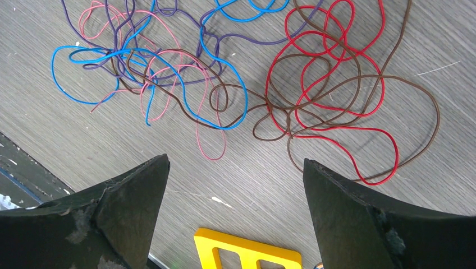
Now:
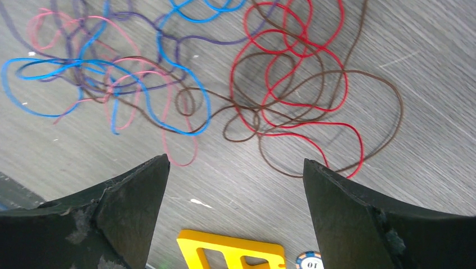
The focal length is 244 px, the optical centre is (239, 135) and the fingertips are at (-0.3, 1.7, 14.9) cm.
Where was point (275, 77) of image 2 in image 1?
[310, 79]
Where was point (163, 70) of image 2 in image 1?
[202, 65]
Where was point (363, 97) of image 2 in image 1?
[398, 105]
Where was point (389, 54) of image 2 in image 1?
[428, 62]
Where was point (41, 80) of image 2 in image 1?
[83, 68]
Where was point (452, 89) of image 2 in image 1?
out of view
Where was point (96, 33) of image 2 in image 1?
[141, 27]
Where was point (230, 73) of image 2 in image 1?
[267, 72]
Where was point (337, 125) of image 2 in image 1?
[369, 131]
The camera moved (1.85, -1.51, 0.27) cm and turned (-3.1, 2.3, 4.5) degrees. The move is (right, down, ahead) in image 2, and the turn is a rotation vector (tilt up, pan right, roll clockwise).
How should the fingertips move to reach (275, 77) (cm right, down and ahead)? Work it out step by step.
Same point in image 1: (310, 79)
Lens distortion: small
Corrected for the turn = (310, 79) rotated by (3.1, -2.3, -4.5) degrees = (295, 61)
Disparity in x = 295 - 275 = 20 px
Pixels from centre = 295 - 239 = 56 px
Depth = (focal length * move right - pixels from centre * move ahead) / disparity = (244 * 1.85 - 56 * 0.27) / 20 = (451.4 - 15.12) / 20 = 436.28 / 20 = 21.8 cm
Right of the camera = (x - centre x) * depth / focal length = (275 - 239) * 21.8 / 244 = 3.2 cm
Down from the camera = (y - centre y) * depth / focal length = (77 - 135) * 21.8 / 244 = -5.2 cm
From the fingertips = (right, down, depth) - fingertips = (3.2, -5.2, 21.8) - (-0.3, 1.7, 14.9) = (3.5, -6.9, 6.9) cm
If I closed now, would that point be between the fingertips? no
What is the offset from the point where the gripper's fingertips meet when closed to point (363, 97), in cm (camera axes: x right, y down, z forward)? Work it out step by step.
Same point in image 1: (398, 105)
Lens distortion: small
Corrected for the turn = (398, 105) rotated by (3.1, -2.3, -4.5) degrees = (383, 81)
Disparity in x = 383 - 363 = 20 px
Pixels from centre = 383 - 239 = 144 px
Depth = (focal length * move right - pixels from centre * move ahead) / disparity = (244 * 1.85 - 144 * 0.27) / 20 = (451.4 - 38.88) / 20 = 412.52 / 20 = 20.6 cm
Right of the camera = (x - centre x) * depth / focal length = (363 - 239) * 20.6 / 244 = 10.5 cm
Down from the camera = (y - centre y) * depth / focal length = (97 - 135) * 20.6 / 244 = -3.2 cm
From the fingertips = (right, down, depth) - fingertips = (10.5, -3.2, 20.6) - (-0.3, 1.7, 14.9) = (10.8, -4.9, 5.7) cm
If I closed now, would that point be between the fingertips? no
